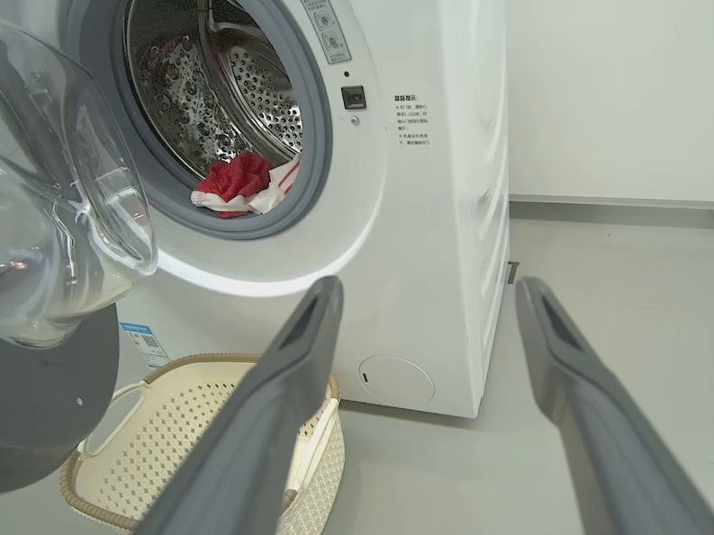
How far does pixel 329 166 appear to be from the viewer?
0.480 meters

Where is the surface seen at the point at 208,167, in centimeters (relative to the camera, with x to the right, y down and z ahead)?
(-22.6, -15.4, 71.5)

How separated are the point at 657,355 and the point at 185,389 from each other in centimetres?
70.7

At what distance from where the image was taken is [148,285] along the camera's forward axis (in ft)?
2.218

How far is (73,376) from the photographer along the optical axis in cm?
39.3

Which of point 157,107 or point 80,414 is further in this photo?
point 157,107

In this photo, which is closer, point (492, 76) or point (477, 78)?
point (477, 78)

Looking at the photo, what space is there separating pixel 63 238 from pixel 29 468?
15.9cm

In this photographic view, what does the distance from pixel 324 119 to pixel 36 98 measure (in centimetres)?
22.8

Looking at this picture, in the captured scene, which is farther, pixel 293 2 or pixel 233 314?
pixel 233 314

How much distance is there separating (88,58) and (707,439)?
857 millimetres

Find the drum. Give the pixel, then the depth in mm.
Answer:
[232, 98], 888 mm

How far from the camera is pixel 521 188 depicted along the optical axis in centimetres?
99.1

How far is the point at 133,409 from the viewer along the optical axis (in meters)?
0.608

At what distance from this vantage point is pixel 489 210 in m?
0.591

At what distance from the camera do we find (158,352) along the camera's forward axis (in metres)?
0.781

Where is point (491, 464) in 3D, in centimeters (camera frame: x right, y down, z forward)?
(17.2, 25.4, 54.1)

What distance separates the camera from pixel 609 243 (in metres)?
0.906
